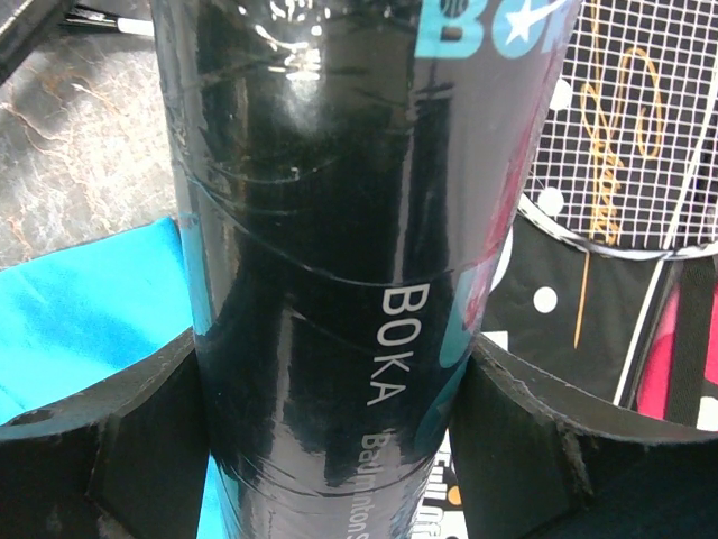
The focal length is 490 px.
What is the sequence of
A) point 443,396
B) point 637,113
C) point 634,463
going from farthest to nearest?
point 637,113
point 443,396
point 634,463

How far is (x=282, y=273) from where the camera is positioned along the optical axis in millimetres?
72

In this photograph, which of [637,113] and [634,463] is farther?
[637,113]

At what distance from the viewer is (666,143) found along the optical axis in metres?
0.317

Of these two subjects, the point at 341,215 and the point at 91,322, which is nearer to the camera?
the point at 341,215

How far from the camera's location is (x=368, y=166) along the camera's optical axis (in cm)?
6.2

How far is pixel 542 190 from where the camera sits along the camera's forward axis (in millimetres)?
306

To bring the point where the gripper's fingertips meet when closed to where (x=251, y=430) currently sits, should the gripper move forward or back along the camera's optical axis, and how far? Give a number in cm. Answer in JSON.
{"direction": "back", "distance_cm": 5.3}

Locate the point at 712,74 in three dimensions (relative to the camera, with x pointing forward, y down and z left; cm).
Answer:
(31.5, -12.3, -22.3)

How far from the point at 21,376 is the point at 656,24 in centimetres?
42.8

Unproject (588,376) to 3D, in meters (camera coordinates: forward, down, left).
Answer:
(0.325, 0.071, -0.151)

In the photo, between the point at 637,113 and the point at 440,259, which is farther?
the point at 637,113

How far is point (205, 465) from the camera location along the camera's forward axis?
0.383ft

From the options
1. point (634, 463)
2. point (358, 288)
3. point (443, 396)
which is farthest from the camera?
point (443, 396)

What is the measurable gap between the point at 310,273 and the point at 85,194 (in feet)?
0.853

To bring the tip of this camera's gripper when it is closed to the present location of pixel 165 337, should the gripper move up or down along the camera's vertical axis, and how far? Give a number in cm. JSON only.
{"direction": "down", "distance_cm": 2.2}

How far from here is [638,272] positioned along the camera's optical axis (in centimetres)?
32.3

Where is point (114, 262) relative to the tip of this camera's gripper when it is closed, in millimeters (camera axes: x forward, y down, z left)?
(121, -21, 131)

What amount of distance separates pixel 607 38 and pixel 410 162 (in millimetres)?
311

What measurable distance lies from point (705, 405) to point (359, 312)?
1.122 ft

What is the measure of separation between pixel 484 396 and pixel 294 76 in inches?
2.93

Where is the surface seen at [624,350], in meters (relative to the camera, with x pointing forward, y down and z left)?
(0.328, 0.054, -0.176)

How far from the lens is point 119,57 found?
27.5 centimetres

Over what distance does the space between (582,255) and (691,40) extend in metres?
0.149

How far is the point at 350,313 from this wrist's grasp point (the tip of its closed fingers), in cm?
7.5

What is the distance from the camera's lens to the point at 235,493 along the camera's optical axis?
0.117 metres

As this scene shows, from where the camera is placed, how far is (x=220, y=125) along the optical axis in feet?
0.205
